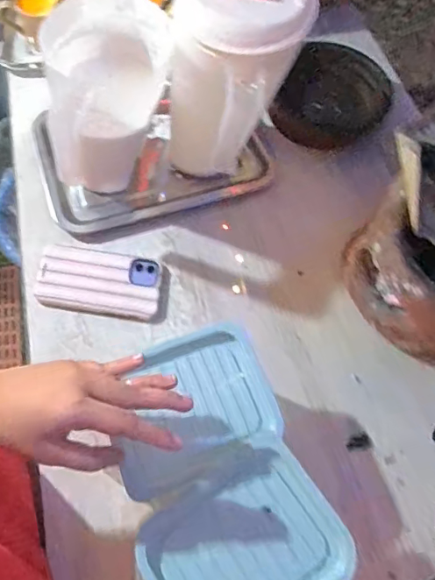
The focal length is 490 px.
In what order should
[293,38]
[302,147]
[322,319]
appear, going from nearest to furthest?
[293,38]
[322,319]
[302,147]

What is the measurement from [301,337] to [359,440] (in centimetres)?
11.3

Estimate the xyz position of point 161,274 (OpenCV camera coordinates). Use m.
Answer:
(-0.074, -0.024, 0.621)

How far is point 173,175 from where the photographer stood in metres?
0.675

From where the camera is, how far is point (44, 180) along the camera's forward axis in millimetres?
628

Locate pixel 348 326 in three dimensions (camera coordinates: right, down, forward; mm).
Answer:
(138, 31, 637)

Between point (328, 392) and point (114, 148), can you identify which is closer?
point (114, 148)

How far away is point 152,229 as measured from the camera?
639mm

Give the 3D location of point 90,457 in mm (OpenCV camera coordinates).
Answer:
(-98, 119, 384)

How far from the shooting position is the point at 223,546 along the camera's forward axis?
1.485 ft

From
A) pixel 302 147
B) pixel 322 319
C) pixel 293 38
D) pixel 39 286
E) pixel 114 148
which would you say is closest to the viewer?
pixel 293 38

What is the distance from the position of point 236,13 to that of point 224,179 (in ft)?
0.845

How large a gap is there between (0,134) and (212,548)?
0.807 meters

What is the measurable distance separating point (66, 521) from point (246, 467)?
20.4 centimetres

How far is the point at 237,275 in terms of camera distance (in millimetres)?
644

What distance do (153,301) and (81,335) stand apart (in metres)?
0.095

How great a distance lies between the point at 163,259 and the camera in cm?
62.9

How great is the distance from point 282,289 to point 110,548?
333 millimetres

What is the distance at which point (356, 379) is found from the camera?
62.3cm

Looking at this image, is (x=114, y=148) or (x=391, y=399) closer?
(x=114, y=148)

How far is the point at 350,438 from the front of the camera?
0.611 meters

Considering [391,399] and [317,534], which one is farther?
[391,399]

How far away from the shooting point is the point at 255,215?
0.760 m
